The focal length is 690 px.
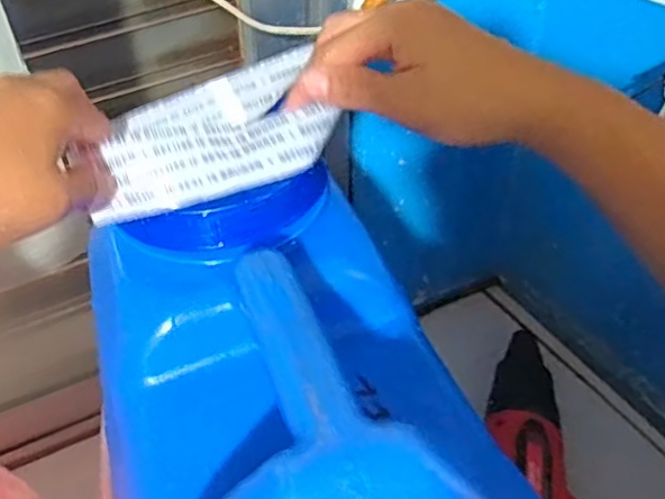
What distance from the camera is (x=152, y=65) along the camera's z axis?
80.1 cm

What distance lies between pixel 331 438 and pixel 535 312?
653 mm

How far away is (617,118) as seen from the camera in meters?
0.323

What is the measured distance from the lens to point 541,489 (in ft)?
2.038

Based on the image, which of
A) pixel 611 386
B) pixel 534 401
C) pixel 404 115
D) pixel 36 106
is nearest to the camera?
pixel 36 106

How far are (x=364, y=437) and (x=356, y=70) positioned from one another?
171mm

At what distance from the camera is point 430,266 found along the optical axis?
0.822 meters

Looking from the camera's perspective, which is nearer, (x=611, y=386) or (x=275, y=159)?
(x=275, y=159)

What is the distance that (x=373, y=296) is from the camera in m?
0.364

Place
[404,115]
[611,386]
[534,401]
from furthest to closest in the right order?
1. [611,386]
2. [534,401]
3. [404,115]

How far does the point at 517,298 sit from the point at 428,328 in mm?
111

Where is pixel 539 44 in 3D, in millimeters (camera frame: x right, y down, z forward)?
(186, -192, 659)

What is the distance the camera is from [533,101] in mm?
323

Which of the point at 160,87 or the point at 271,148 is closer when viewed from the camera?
the point at 271,148

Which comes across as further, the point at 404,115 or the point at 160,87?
the point at 160,87

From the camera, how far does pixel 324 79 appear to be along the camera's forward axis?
33.4 cm

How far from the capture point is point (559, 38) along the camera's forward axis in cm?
64.2

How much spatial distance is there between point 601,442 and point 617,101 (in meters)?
0.501

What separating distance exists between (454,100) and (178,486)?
8.35 inches

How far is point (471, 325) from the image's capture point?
2.826ft

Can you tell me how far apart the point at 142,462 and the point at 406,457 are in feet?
0.450

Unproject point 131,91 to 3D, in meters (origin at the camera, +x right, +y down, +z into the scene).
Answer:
(-0.249, -0.196, 0.806)

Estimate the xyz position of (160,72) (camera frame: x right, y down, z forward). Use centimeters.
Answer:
(-21.5, -22.0, 80.9)
